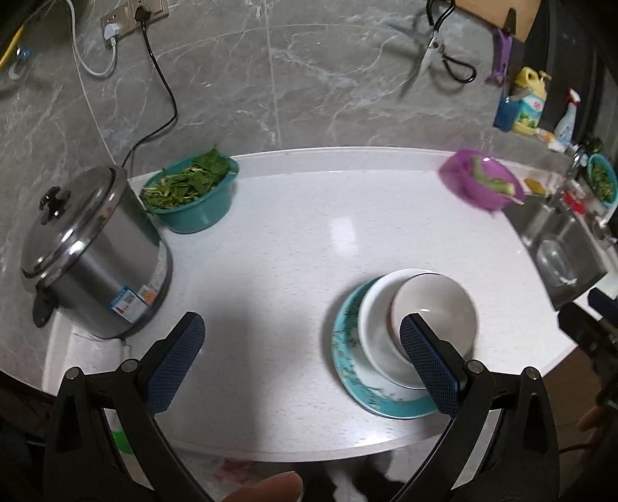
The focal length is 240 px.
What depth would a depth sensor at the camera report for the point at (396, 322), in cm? 23.7 centimeters
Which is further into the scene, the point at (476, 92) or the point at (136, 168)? The point at (136, 168)
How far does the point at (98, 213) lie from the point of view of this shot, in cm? 21.7 centimeters
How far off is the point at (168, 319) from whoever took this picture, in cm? 35.3 centimeters
